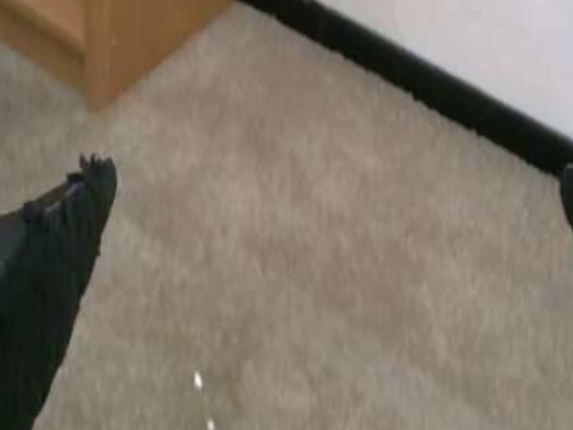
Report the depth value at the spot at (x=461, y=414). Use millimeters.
approximately 494 mm

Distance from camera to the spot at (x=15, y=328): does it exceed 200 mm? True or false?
false

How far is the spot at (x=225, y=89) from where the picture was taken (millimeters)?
approximately 717 mm

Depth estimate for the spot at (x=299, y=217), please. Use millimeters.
approximately 603 mm

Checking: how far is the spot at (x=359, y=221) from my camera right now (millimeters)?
approximately 619 mm

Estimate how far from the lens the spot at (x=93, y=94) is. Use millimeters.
approximately 629 mm

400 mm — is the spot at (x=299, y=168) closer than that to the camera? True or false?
false

